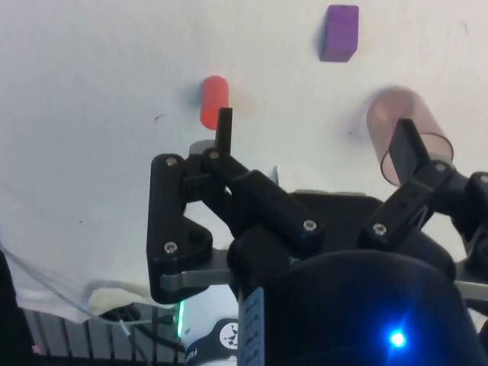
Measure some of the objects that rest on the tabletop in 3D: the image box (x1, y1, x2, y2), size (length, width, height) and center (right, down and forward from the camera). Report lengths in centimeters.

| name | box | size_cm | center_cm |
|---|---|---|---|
| purple block | [320, 5, 359, 62] | [4.9, 3.0, 2.9] | [9.3, -14.2, 45.6] |
| red cylinder | [201, 75, 229, 130] | [2.7, 2.6, 6.2] | [-2.9, -8.7, 48.3] |

